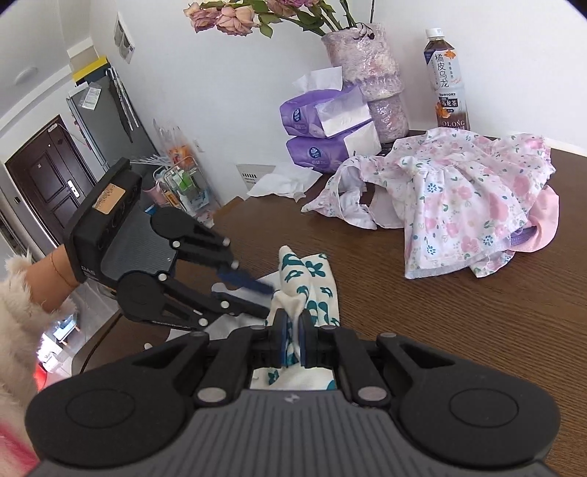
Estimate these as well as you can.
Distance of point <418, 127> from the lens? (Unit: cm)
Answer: It's about 49.9 cm away.
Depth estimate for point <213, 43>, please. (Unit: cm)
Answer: Point <213, 43> sits about 78.3 cm away.
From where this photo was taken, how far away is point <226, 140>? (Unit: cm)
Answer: Estimated at 123.9 cm.
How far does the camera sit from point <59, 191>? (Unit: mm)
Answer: Approximately 3047 mm.
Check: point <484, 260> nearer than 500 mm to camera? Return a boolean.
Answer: true
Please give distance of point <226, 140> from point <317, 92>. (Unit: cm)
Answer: They're about 96.1 cm apart.
